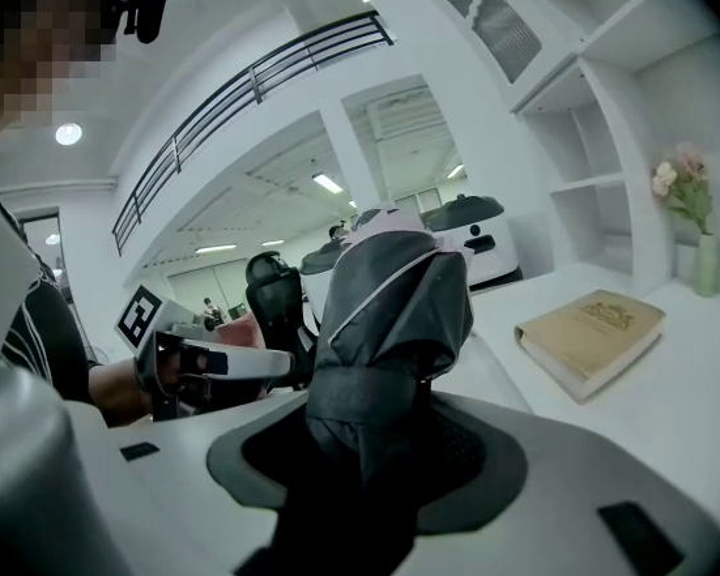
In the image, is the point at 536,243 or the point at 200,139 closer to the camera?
the point at 536,243

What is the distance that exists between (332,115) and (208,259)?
523.5 cm

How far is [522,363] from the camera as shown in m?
0.256

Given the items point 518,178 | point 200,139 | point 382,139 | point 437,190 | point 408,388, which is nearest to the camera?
point 408,388

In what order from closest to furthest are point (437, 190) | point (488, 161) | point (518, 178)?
point (518, 178) → point (488, 161) → point (437, 190)

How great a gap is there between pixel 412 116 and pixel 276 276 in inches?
121.83

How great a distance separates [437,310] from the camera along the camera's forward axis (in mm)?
87

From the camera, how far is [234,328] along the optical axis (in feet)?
4.825

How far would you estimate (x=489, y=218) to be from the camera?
83.3 cm

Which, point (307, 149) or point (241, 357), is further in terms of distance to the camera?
point (307, 149)

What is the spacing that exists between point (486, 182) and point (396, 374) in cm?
160.6

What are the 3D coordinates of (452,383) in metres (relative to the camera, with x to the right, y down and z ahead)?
(0.231, 0.238, 0.436)

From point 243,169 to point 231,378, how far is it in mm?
2807

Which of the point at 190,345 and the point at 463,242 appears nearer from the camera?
the point at 190,345

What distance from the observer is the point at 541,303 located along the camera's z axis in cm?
37.3

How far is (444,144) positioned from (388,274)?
508.5cm

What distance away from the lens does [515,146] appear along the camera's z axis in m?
0.715

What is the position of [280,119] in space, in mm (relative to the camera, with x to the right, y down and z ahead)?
(-805, -1709, 1560)

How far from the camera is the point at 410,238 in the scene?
3.91 inches

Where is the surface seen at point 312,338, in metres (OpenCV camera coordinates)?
(-0.322, 0.349, 1.303)

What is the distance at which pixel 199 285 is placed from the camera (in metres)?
4.843

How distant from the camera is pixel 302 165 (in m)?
2.863

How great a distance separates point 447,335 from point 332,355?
5.4 cm
